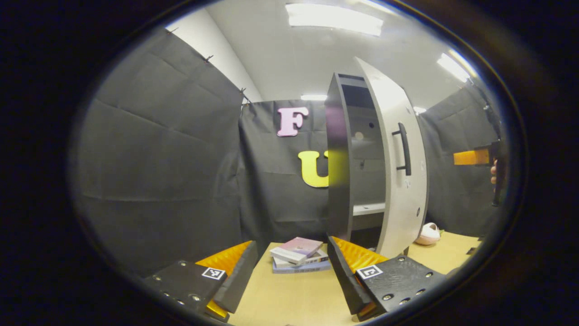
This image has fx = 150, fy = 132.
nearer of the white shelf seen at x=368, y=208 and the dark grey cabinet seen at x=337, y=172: white shelf
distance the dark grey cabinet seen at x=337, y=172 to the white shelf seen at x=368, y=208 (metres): 0.224
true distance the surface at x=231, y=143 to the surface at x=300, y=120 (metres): 0.661
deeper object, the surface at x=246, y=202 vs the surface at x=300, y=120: surface at x=300, y=120
